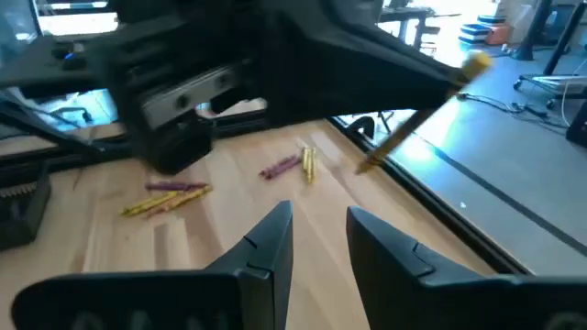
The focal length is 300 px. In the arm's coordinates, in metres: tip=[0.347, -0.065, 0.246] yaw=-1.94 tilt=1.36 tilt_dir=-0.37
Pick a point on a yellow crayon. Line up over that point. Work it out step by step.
Yellow crayon: at (478, 63)
Spot straight below the gripper: below the image
Gap right in the image ≈ 0.054 m
Gap up in the image ≈ 0.026 m
Image right, in the arm's axes = (cos(yaw), sin(yaw)) = (cos(-1.94), sin(-1.94)) = (-0.361, -0.933)
Image up, in the arm's axes = (-sin(yaw), cos(yaw)) = (0.933, -0.361)
Move = gap right × image right + gap up × image up = 0.054 × (-0.361, -0.933) + 0.026 × (0.933, -0.361) = (0.005, -0.060) m
Goal = tip + move = (0.347, -0.065) + (0.005, -0.060) = (0.352, -0.125) m
Length of the move = √(0.005² + (-0.060)²) = 0.060 m
Lined up already (within 0.02 m)? 0.060 ≥ 0.02, so no
